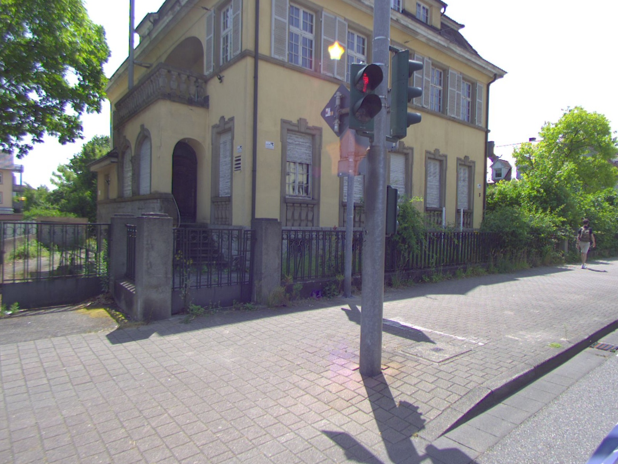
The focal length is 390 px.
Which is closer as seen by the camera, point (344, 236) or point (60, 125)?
point (344, 236)

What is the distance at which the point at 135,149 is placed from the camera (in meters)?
14.4

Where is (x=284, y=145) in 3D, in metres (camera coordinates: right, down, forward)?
(-0.74, -2.52, 11.89)

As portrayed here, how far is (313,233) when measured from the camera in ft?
25.3

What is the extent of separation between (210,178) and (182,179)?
130 centimetres

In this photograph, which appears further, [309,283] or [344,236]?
[344,236]

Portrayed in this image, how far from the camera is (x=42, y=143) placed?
635 inches

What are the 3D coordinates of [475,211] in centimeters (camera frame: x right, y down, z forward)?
(796, -93, 1867)

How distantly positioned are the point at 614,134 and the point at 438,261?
28.6 m

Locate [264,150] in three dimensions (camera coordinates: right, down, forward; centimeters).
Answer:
(-129, -229, 1143)

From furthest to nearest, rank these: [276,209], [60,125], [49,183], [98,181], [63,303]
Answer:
[49,183] → [98,181] → [60,125] → [276,209] → [63,303]

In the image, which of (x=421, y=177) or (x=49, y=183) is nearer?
(x=421, y=177)

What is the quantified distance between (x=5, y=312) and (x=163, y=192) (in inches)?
265

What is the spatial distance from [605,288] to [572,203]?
10.4m

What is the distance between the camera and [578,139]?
3311cm

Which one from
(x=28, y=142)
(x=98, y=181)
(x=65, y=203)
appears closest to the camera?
(x=28, y=142)

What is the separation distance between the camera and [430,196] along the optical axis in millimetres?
16757

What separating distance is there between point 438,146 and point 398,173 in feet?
8.92

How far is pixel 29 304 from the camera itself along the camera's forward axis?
6460mm

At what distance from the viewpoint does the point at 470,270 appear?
1121 cm

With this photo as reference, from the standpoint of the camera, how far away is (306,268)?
9.68 meters

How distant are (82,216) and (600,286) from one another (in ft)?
141

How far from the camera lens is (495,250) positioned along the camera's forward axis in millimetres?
12233
